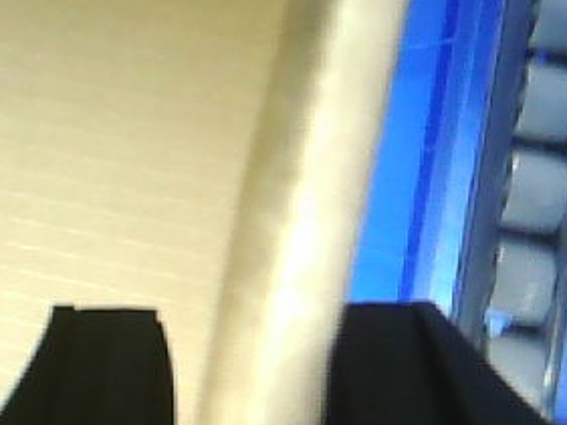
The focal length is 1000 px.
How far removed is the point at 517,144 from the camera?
14.88 inches

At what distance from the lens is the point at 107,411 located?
0.309 ft

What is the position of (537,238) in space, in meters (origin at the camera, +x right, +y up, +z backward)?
(0.093, -0.009, -0.374)

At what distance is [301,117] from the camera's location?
0.312 ft

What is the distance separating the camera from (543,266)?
0.371m

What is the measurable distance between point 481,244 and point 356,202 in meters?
0.290

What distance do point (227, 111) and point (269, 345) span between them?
21.5 centimetres

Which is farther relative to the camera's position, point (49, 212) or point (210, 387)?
point (49, 212)

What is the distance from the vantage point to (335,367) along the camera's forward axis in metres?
0.103

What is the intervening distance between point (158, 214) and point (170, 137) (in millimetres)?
24

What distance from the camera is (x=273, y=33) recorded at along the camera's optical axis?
306 millimetres

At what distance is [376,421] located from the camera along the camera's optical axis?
0.312 feet

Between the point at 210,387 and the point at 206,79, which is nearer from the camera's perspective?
the point at 210,387

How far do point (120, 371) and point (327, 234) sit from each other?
2.5 centimetres

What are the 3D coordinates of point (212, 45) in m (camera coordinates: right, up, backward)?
(-0.022, 0.053, -0.308)

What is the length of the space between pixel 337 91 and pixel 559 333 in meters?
0.297

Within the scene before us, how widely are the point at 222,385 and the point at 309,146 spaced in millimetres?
26

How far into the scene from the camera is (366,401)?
0.320ft

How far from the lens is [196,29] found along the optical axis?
12.11 inches

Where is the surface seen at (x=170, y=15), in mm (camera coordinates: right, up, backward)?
(-36, 62, -307)
